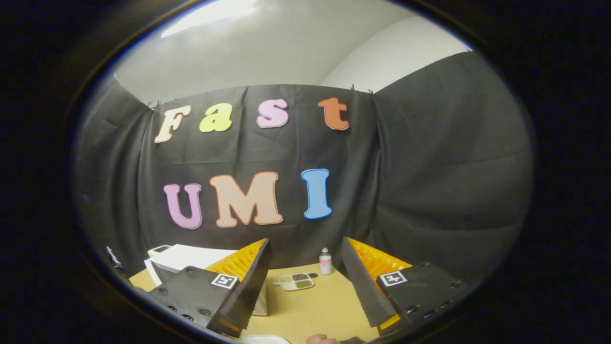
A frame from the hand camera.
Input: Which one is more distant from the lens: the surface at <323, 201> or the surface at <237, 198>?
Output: surface at <323, 201>
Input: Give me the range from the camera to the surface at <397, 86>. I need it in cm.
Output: 73.4
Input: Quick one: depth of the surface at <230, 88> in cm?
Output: 82.2
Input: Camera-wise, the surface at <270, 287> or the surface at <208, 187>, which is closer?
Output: surface at <270, 287>
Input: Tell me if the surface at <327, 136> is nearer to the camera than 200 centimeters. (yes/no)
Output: yes
